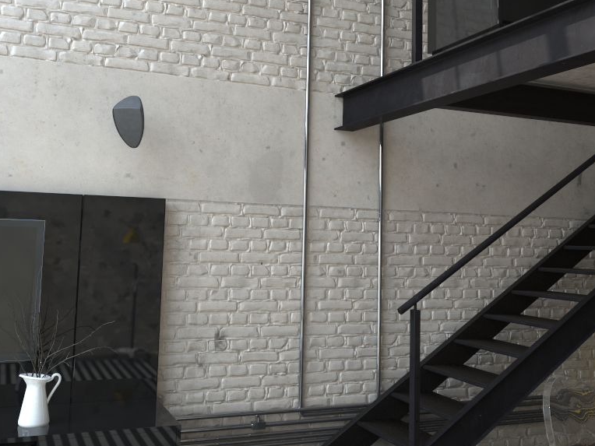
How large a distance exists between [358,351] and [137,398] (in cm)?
151

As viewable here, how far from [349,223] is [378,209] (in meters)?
0.24

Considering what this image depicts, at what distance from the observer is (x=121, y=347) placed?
404 centimetres

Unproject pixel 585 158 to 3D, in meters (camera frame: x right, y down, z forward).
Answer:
(2.33, -0.53, 5.60)

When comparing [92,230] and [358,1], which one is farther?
[358,1]

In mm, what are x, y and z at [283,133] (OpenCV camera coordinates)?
(-91, -597, 4558)

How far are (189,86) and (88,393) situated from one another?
1920 millimetres

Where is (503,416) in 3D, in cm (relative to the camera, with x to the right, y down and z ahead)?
(118, 110, 408)

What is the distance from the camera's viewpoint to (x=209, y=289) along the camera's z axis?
435 cm

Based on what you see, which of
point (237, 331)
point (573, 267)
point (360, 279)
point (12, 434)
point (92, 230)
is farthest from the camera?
point (573, 267)

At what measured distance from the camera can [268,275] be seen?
4511mm

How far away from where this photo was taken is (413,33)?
3851mm

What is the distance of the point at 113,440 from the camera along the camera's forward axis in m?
3.43

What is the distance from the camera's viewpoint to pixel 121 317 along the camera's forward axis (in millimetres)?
4045

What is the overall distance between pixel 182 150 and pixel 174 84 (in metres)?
0.42

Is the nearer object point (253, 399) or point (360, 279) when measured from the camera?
point (253, 399)

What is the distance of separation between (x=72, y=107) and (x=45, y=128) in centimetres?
20

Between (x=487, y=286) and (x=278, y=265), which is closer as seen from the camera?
(x=278, y=265)

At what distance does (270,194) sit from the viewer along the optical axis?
4516mm

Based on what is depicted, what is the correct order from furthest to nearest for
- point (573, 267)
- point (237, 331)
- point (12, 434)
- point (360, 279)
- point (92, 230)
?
1. point (573, 267)
2. point (360, 279)
3. point (237, 331)
4. point (92, 230)
5. point (12, 434)

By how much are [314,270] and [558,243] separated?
211 cm

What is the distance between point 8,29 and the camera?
3.89 m

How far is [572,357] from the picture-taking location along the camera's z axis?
5.50 meters
